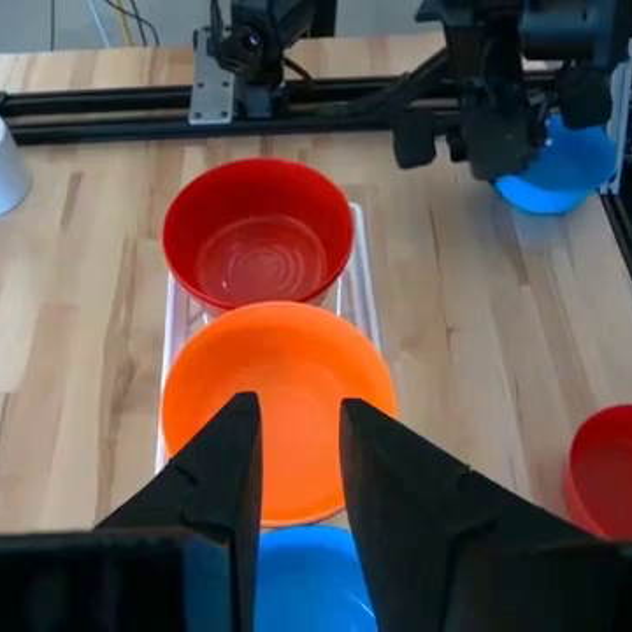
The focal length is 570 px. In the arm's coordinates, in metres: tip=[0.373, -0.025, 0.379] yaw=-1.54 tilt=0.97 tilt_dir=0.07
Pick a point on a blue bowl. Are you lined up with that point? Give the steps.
Blue bowl: at (306, 588)
Going straight down, the gripper lands at: (297, 606)
Offset right in the picture ≈ 0.004 m
Offset up in the picture ≈ 0.007 m
Picture right, in the arm's axes = (cos(yaw), sin(yaw)) = (cos(-1.54), sin(-1.54)) = (0.031, -1.000)
Picture up, in the arm's axes = (-sin(yaw), cos(yaw)) = (1.000, 0.031)
Move = offset right * picture right + offset up * picture up = 0.004 * (0.031, -1.000) + 0.007 * (1.000, 0.031) = (0.007, -0.004) m
Goal = tip + move = (0.373, -0.025) + (0.007, -0.004) = (0.380, -0.029) m
Distance to move = sqrt(0.007^2 + (-0.004)^2) = 0.008 m
Lined up (within 0.02 m)? 0.008 < 0.02, so yes
